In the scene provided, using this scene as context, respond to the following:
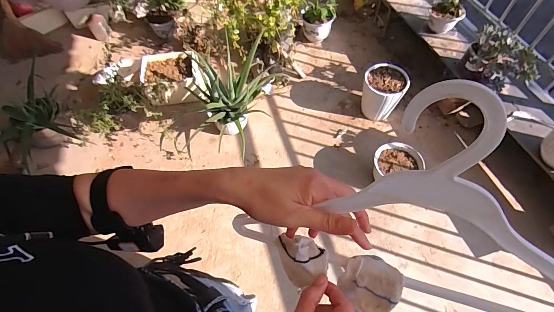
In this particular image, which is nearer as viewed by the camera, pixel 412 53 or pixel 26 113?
pixel 26 113

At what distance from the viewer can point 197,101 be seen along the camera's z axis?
193.1cm

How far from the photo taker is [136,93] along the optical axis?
1698mm

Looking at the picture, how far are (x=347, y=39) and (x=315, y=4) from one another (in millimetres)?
365

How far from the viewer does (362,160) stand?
5.407 feet

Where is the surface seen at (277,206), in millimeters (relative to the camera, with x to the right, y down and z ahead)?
(1, 49, 285)

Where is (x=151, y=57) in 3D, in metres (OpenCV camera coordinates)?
(-0.853, -0.666, 1.992)

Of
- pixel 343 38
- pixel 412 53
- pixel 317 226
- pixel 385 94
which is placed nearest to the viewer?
pixel 317 226

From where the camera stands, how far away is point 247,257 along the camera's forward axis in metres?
1.431

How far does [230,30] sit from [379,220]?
1.474 meters

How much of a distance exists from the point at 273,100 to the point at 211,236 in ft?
3.144

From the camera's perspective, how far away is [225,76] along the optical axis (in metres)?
2.087

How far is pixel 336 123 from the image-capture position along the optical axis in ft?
6.004

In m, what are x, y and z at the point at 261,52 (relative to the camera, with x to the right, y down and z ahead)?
(-0.111, -0.732, 2.078)

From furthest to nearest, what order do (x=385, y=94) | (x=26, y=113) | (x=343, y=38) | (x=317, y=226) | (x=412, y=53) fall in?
(x=343, y=38) → (x=412, y=53) → (x=26, y=113) → (x=385, y=94) → (x=317, y=226)

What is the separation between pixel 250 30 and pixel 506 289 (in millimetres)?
1955

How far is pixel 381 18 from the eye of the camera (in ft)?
7.761

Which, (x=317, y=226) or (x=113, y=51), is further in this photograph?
(x=113, y=51)

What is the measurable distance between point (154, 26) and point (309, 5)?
48.13 inches

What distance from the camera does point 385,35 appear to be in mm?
2152

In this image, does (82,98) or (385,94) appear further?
(82,98)

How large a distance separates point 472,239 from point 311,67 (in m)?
1.418

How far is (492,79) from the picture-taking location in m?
1.489
